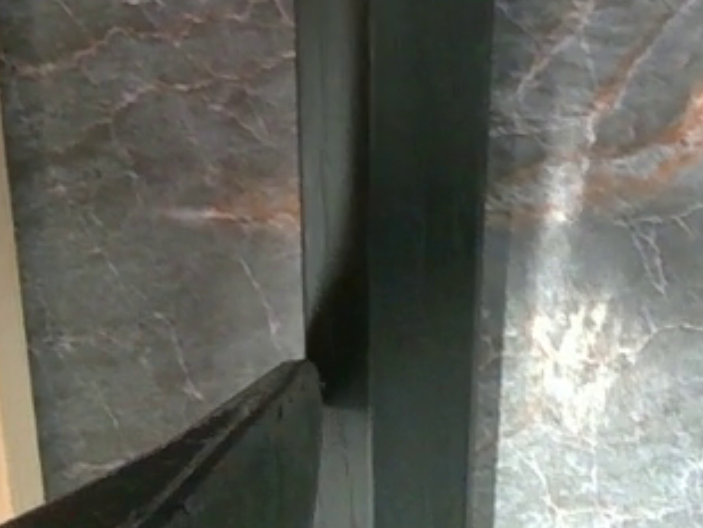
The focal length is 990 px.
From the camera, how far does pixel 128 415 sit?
0.694 ft

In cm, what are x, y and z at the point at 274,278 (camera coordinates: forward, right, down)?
(18.6, -1.3, 0.3)

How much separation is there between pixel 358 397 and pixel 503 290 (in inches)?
1.21

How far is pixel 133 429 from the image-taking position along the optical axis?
212mm

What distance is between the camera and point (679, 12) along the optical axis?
140 mm

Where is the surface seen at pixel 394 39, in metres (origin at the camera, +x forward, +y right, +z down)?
(0.142, 0.007, -0.032)

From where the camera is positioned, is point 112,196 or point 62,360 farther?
point 62,360

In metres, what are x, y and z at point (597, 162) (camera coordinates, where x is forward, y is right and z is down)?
(0.153, 0.039, -0.016)

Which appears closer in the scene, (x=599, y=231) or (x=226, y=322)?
(x=599, y=231)

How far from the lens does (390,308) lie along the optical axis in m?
0.156

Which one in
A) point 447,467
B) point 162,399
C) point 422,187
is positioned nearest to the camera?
point 422,187

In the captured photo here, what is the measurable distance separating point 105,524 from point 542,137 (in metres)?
0.093

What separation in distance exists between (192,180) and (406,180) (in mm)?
50

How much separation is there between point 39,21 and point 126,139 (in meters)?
0.024

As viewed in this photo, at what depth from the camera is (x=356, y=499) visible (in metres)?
0.173

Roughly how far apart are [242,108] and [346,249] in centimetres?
3.6

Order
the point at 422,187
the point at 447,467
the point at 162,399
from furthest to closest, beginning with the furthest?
the point at 162,399 → the point at 447,467 → the point at 422,187

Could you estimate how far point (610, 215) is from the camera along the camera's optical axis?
156mm

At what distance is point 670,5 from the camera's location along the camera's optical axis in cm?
14.0

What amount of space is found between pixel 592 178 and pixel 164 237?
0.266 ft

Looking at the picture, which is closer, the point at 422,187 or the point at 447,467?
the point at 422,187

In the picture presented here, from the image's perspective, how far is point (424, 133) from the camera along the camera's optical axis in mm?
148

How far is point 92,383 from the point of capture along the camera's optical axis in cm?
21.2
